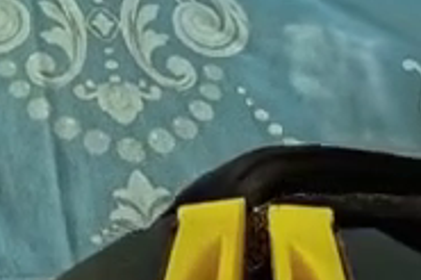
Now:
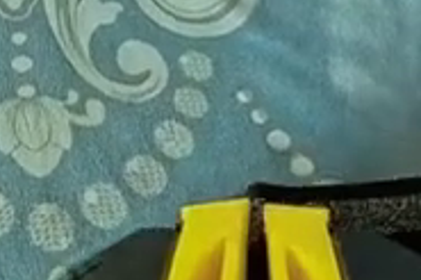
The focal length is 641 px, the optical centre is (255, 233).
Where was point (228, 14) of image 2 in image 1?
[232, 45]
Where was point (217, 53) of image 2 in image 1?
[225, 66]
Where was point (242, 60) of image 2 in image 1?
[240, 70]
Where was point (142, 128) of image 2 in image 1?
[182, 103]
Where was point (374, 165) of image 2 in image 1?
[318, 133]
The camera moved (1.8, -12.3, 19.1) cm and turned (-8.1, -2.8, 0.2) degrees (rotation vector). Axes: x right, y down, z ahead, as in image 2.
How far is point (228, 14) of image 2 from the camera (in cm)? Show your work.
Same point in image 1: (232, 45)
Lens distortion: too large to triangulate
Estimated depth ≈ 31.8 cm
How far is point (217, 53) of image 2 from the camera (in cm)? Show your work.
Same point in image 1: (225, 66)
Lens distortion: small
Without the rotation = (225, 66) rotated by (8.1, 2.8, -0.2) degrees = (255, -35)
Shift in y = -35 - 53 = -88 px
Pixels from centre = -35 - 233 = -268 px
Depth = (focal length × move down - pixels from centre × move ahead) / shift = (641 × (-12.3) - (-268) × 19.1) / (-88) = (-7884.3 - (-5118.8)) / (-88) = -2765.5 / (-88) = 31.4 cm
